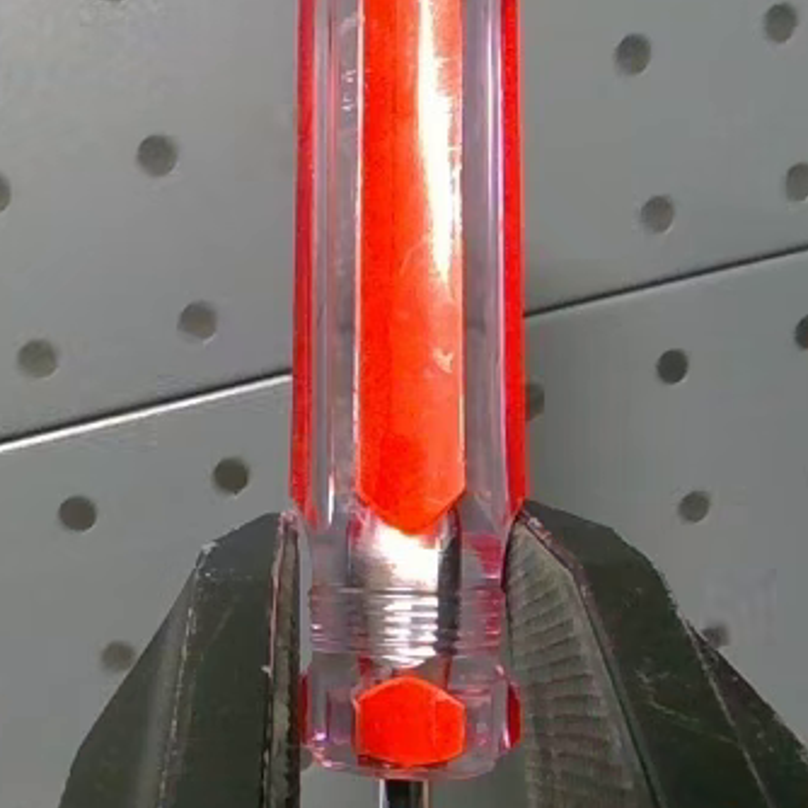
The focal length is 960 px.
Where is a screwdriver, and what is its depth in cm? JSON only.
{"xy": [405, 381], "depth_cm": 9.7}
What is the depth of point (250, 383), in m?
0.161
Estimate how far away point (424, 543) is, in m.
0.097
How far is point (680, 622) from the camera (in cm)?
7.5
